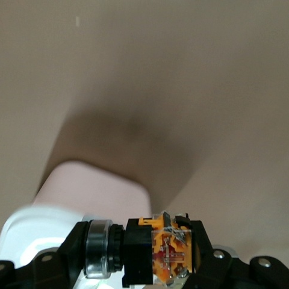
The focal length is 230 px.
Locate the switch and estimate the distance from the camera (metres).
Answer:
(147, 248), 0.134 metres

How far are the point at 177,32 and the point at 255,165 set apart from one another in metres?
0.287

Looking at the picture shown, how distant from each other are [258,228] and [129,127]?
403 millimetres

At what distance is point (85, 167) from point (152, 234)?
0.306 metres

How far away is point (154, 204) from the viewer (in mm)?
503

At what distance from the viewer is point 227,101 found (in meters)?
0.369

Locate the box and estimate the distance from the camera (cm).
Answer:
(68,195), 33.9 cm

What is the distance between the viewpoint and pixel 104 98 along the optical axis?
0.370 meters

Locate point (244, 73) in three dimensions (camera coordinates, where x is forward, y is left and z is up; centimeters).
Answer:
(34.3, -15.0, 10.6)

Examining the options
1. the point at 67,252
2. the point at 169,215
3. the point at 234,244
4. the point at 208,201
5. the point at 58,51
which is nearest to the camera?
the point at 67,252

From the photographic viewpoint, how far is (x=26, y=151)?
430 millimetres

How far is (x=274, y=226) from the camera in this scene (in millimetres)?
539

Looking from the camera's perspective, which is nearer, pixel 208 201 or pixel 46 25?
pixel 46 25

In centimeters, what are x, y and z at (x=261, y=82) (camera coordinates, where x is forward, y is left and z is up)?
(34.9, -18.0, 9.6)

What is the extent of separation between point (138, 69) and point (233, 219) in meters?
0.399

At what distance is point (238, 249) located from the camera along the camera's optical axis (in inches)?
23.21

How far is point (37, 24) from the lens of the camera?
0.314 meters

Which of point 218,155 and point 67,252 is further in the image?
point 218,155

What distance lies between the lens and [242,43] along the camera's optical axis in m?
0.320
